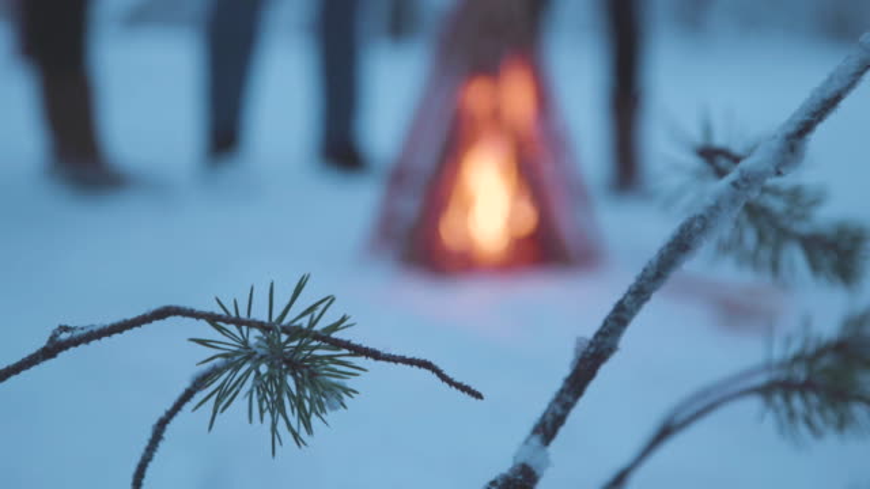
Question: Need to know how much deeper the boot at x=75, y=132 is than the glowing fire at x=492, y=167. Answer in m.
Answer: 0.5 metres.

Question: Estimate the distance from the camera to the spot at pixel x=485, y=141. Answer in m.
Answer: 2.5 metres.

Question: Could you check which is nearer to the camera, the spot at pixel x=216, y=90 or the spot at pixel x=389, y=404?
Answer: The spot at pixel x=389, y=404.

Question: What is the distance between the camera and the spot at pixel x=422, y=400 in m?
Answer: 1.5 metres.

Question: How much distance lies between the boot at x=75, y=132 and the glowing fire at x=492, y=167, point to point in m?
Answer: 1.3 metres.

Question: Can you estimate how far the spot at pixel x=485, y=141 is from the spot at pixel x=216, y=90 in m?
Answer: 1.3 metres.

